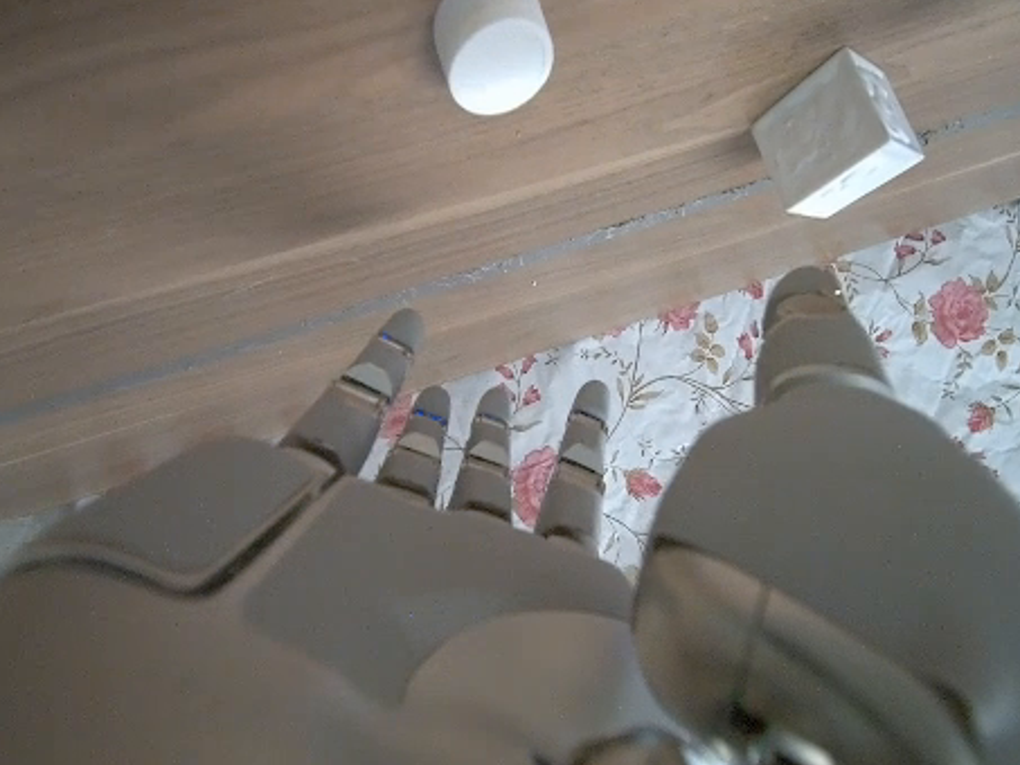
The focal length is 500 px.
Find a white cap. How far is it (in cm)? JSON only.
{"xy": [489, 28], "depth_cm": 15.5}
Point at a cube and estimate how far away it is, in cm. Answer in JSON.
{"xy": [834, 136], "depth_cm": 25.4}
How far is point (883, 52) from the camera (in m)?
0.265
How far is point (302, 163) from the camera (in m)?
0.203
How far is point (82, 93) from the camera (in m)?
0.149
